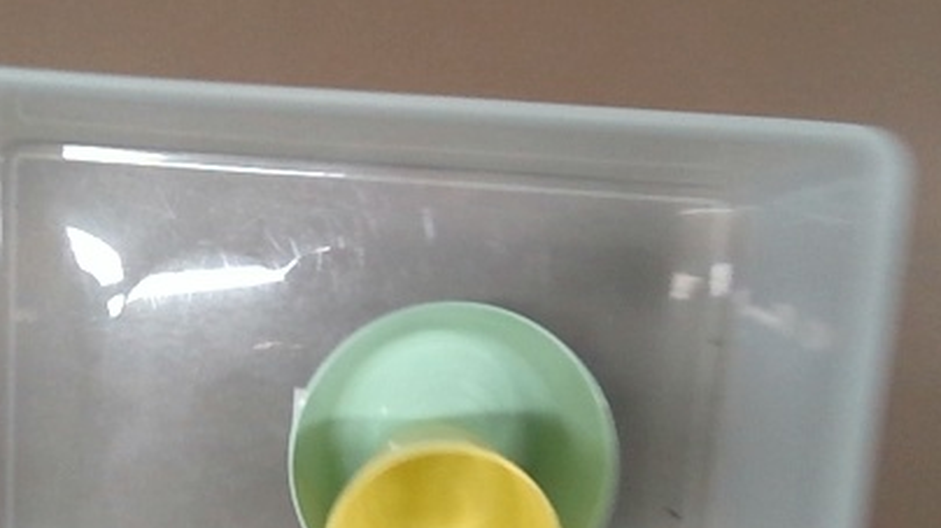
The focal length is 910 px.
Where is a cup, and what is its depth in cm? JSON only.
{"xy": [497, 459], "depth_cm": 28.6}
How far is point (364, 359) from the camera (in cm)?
37.0
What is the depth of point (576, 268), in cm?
36.7
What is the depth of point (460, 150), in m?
0.33
